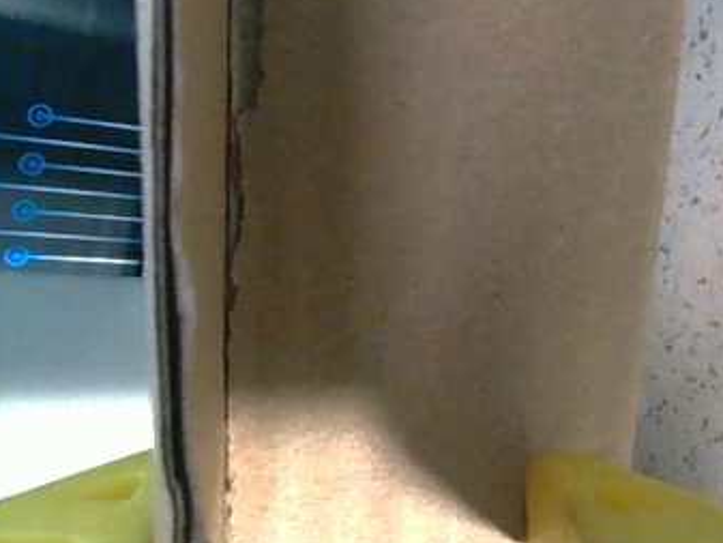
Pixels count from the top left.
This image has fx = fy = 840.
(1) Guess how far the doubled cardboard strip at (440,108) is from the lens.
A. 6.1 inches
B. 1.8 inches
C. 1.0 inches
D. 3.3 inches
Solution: D
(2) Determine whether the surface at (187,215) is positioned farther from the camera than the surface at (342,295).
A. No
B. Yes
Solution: A
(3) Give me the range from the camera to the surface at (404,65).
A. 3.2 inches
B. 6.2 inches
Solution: A
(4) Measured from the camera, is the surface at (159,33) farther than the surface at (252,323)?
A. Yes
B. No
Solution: B
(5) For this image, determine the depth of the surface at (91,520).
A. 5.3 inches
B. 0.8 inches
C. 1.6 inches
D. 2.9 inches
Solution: D
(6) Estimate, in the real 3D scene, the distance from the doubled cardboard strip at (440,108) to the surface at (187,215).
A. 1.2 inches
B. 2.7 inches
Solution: A
